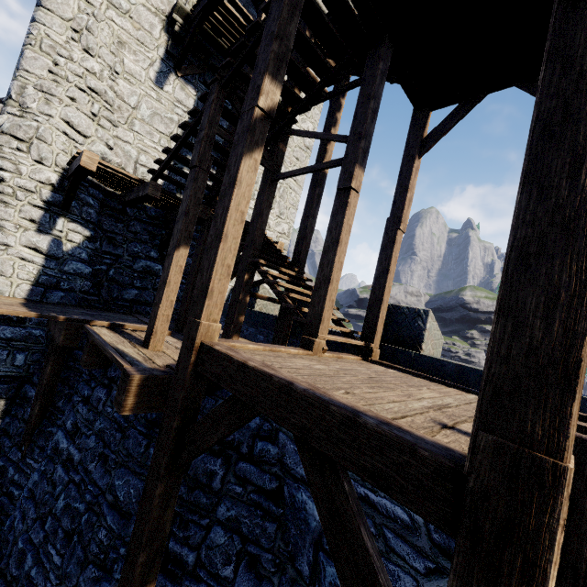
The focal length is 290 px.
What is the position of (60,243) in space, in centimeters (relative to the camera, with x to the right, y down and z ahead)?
(-590, -127, 745)

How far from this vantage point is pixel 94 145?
313 inches

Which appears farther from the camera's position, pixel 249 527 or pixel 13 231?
pixel 13 231

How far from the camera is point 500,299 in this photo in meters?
1.39

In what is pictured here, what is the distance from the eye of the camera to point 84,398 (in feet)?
17.7

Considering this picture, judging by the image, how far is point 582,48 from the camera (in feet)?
4.52

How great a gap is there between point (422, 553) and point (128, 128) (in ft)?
36.5

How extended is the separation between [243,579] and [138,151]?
1028 cm

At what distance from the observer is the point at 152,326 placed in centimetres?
521

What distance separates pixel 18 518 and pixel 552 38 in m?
8.68

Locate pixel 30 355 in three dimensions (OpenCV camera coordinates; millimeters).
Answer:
(-6225, 1467, 6953)

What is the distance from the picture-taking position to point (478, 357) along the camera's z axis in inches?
2936

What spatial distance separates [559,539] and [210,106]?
6.63 metres

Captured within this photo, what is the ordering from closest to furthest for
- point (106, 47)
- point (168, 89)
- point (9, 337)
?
1. point (9, 337)
2. point (106, 47)
3. point (168, 89)

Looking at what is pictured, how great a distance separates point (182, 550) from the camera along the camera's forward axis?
3.59m

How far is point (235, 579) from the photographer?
3.36 meters

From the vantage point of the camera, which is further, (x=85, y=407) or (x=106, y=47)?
(x=106, y=47)

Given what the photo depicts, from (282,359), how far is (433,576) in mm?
2249

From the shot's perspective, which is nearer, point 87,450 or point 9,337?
point 87,450

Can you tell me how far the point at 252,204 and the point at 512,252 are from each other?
11.5 meters

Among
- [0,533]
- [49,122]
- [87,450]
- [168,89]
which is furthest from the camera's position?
[168,89]

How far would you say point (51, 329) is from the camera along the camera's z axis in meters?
6.48

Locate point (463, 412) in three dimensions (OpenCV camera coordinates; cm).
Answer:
(172, 120, 297)
